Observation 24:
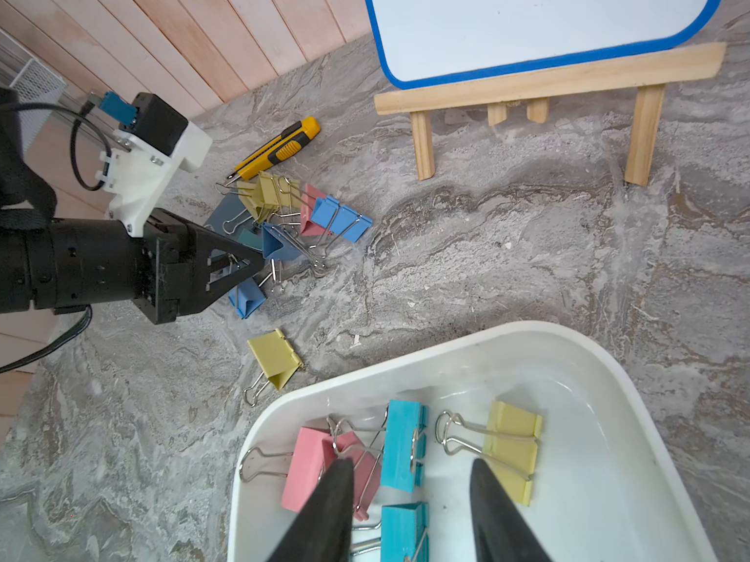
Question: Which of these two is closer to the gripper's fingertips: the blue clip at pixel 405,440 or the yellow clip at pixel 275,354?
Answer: the blue clip

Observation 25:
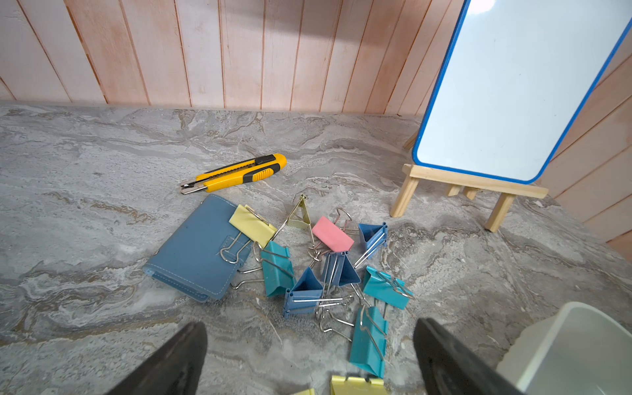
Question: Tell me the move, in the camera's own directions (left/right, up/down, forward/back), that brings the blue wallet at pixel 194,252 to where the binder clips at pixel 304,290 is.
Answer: right 11.2 cm, down 2.6 cm and back 2.7 cm

